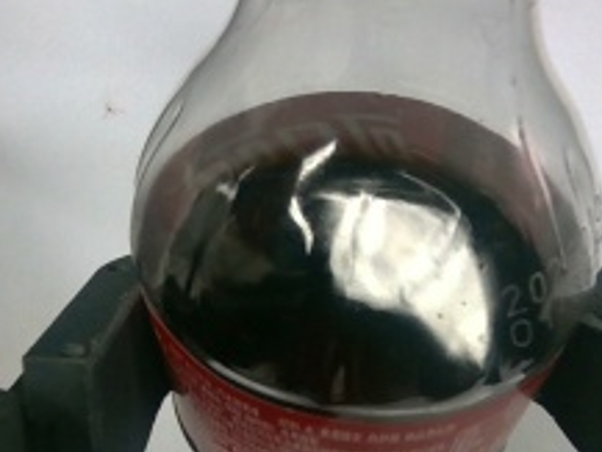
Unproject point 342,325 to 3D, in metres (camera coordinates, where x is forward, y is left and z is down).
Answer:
(0.066, -0.005, 0.011)

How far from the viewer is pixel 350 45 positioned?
63 mm

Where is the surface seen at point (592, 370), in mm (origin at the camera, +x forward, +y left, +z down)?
(81, -40, 20)

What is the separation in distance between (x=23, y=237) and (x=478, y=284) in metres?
0.233

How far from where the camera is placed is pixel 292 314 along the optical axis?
0.067 m

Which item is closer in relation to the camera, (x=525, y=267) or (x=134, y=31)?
(x=525, y=267)

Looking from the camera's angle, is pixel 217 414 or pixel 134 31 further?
pixel 134 31

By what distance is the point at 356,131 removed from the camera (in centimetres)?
6.7

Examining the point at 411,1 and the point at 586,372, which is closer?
the point at 411,1

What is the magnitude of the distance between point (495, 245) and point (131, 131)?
0.251 m

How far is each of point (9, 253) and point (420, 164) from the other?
0.229 meters

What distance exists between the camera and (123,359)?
0.252ft

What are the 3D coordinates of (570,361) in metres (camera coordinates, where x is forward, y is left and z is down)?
(0.086, -0.038, 0.019)

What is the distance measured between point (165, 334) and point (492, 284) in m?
0.041

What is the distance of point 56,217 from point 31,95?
0.089m

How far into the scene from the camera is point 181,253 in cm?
7.3

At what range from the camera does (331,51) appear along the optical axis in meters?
0.064

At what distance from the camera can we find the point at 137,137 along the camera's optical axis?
28.9 centimetres

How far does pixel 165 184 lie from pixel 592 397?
0.211 feet

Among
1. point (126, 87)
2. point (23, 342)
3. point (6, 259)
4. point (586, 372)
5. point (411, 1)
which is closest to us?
point (411, 1)

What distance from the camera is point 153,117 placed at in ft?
0.973

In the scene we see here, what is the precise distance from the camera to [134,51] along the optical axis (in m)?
0.331

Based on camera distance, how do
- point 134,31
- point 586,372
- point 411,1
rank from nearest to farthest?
point 411,1 < point 586,372 < point 134,31
